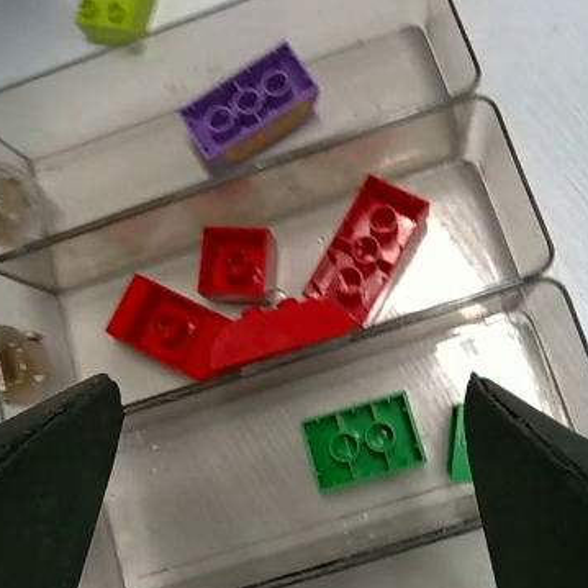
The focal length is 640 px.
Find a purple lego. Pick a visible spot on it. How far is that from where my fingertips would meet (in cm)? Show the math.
Where the fingertips would meet: at (291, 392), depth: about 14.9 cm
Purple lego: at (249, 110), depth: about 31.9 cm
Forward = object depth - fingertip depth = 31.9 - 14.9 = 17.0 cm
Right of the fingertips: about -2.8 cm
Down from the fingertips: about -12.1 cm
Distance = sqrt(forward^2 + right^2 + down^2) = sqrt(17.0^2 + (-2.8)^2 + (-12.1)^2) = 21.1 cm
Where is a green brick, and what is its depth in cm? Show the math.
Position in the image: (359, 443)
Opposite edges: (312, 457), (415, 427)
Span in the image = sqrt((415 - 312)^2 + (457 - 427)^2) = 107 px
Real span: about 4.7 cm
Depth = focal length * real span / span in the image = 640 * 4.7 / 107 = 28.1 cm
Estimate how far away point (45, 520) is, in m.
0.11
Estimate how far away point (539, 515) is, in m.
0.10
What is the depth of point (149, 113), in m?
0.34
